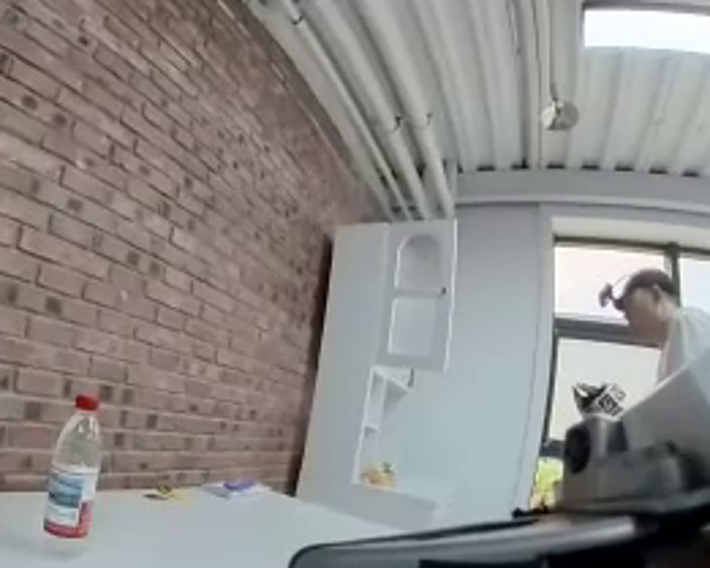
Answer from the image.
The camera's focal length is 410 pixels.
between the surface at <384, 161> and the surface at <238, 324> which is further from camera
the surface at <384, 161>
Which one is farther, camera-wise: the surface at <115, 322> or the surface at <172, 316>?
the surface at <172, 316>
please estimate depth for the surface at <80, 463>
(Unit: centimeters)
roughly 39.1 cm
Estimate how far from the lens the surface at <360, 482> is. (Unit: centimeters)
roughly 168.7 cm
